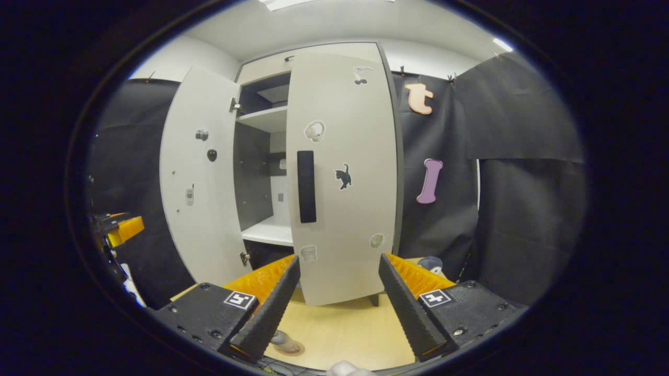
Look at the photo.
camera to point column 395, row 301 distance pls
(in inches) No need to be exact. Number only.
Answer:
3
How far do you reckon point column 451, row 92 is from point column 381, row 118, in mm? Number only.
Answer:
1026
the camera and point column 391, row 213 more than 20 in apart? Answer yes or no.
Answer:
no
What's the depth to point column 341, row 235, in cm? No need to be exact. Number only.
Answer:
36
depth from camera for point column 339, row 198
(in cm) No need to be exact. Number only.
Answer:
35
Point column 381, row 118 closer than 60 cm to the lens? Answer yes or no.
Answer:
yes
